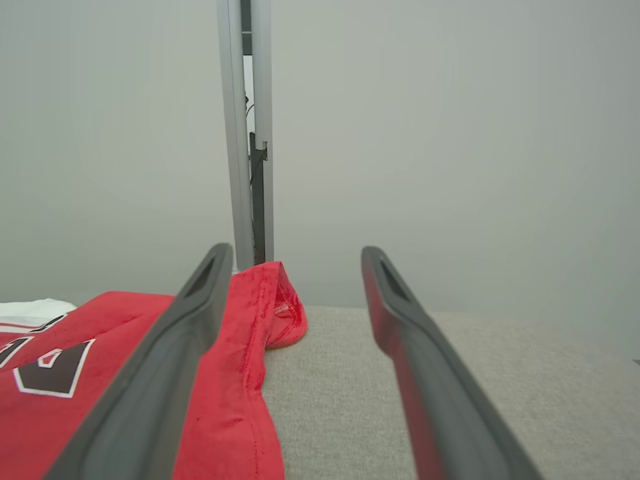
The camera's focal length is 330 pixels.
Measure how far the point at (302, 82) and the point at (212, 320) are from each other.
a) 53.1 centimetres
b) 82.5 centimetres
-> a
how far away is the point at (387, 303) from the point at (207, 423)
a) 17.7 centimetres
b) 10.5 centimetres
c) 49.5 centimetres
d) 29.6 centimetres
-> a
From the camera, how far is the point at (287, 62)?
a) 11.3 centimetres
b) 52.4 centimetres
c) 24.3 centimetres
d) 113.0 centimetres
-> b
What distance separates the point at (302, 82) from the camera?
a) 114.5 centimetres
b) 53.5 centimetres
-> b
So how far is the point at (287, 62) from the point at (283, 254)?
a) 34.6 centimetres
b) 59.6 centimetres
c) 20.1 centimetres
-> a
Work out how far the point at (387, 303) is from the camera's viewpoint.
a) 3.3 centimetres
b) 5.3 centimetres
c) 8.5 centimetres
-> c
